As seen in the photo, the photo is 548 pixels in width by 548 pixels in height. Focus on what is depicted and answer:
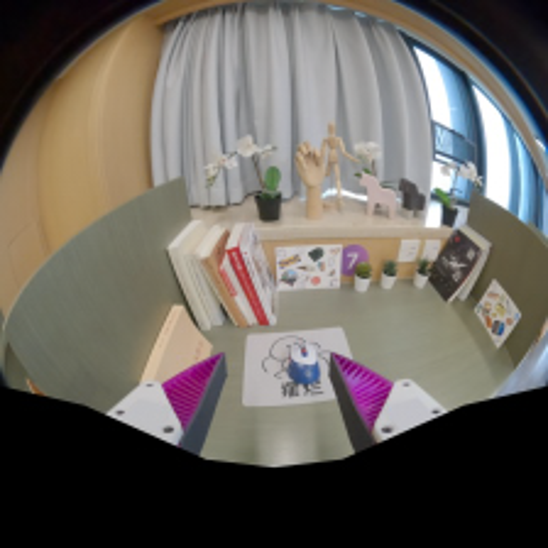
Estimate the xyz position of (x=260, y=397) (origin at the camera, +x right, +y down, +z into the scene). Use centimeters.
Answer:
(-3.0, 26.5, 40.2)

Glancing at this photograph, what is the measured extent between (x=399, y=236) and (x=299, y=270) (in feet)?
1.202

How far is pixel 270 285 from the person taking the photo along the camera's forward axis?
62.4 centimetres

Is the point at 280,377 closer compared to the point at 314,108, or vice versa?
the point at 280,377

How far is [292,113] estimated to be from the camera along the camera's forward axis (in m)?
0.726

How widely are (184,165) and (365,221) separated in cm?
78.8

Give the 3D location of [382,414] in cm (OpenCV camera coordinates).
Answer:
(4.8, 6.3, 6.9)

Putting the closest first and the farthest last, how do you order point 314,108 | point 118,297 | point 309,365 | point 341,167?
point 118,297, point 309,365, point 314,108, point 341,167

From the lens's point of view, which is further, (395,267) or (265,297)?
(395,267)

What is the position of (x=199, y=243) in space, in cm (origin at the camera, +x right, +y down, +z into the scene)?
(-19.4, -7.7, 52.7)

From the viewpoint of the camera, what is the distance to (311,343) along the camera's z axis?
0.518 metres

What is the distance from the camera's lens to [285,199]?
34.70 inches

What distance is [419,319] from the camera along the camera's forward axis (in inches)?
21.23

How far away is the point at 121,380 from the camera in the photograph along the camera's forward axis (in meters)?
0.235

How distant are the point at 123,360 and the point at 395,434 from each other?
1.177 feet

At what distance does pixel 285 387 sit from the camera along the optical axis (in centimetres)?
41.9

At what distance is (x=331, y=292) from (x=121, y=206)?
0.629 meters

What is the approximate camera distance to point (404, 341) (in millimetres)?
482

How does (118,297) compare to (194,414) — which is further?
(118,297)

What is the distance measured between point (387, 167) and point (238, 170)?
70.2cm

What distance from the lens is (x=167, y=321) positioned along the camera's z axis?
408mm

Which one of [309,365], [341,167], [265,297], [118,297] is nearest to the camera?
[118,297]

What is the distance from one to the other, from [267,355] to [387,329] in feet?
1.116
